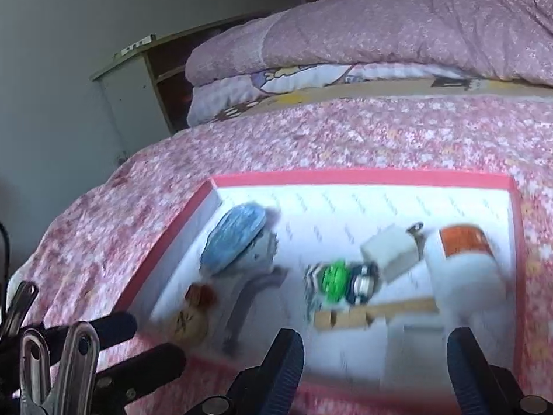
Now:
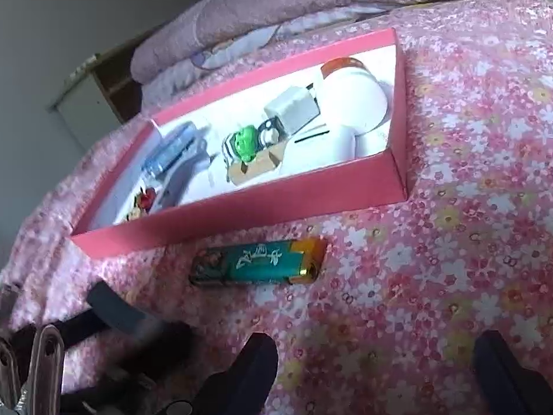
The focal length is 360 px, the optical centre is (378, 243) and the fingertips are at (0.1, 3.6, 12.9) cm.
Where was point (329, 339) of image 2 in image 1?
out of view
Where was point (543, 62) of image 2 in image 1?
out of view
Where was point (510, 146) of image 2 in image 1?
out of view
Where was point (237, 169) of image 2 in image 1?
[324, 319]
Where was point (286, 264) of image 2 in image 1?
out of view
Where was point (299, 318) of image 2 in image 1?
out of view
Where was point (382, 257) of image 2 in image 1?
out of view
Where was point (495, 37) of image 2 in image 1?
out of view
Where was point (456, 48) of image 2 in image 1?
out of view
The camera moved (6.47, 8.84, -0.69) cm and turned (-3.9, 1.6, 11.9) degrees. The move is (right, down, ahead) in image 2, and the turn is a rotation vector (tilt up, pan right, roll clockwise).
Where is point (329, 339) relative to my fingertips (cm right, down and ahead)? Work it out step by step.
In image 1: out of view, so can't triangulate
Depth ≈ 14.4 cm
Right of the camera ≈ -2.0 cm
Down from the camera ≈ 4.0 cm
Offset = (right, down, depth) - fingertips = (-2.0, 4.0, 14.4) - (0.1, 3.6, 12.9) = (-2.1, 0.4, 1.5) cm
Between the fingers? maybe
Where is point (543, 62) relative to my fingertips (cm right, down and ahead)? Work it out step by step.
In image 1: out of view, so can't triangulate
Depth ≈ 19.2 cm
Right of the camera ≈ 10.6 cm
Down from the camera ≈ -11.7 cm
Offset = (right, down, depth) - fingertips = (10.6, -11.7, 19.2) - (0.1, 3.6, 12.9) = (10.5, -15.3, 6.3) cm
Between the fingers? no
